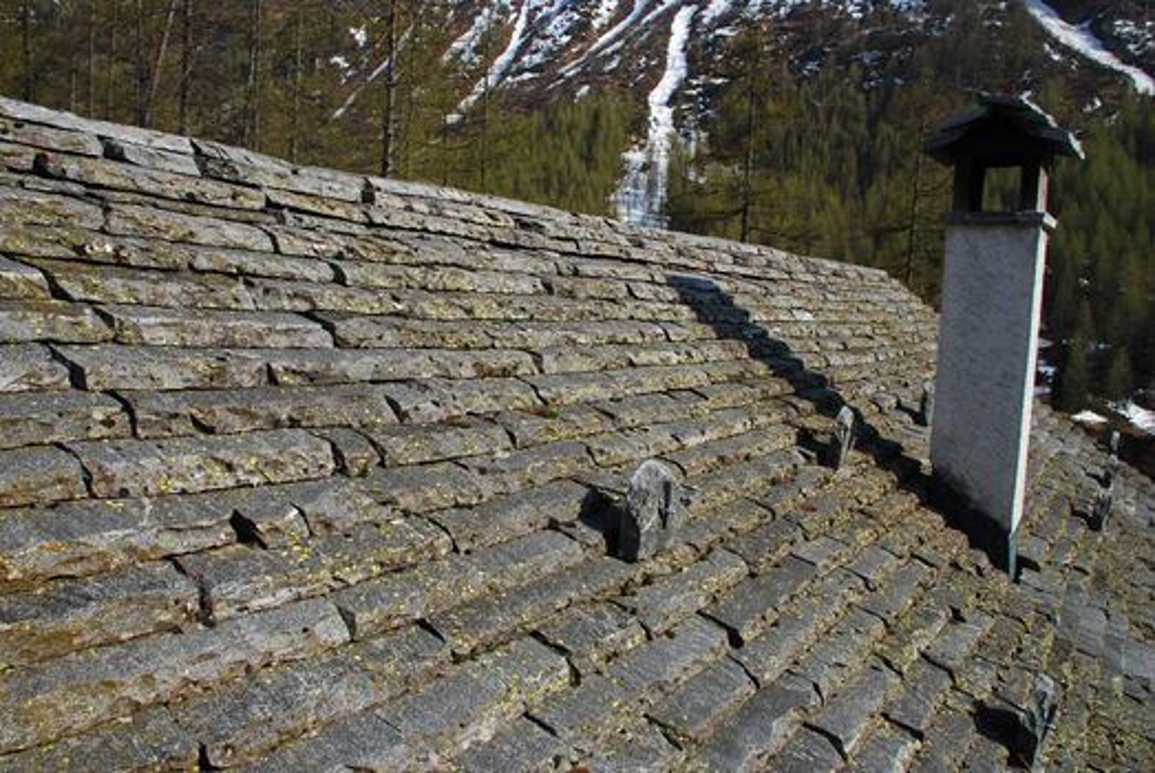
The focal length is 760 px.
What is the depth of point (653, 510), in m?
2.953
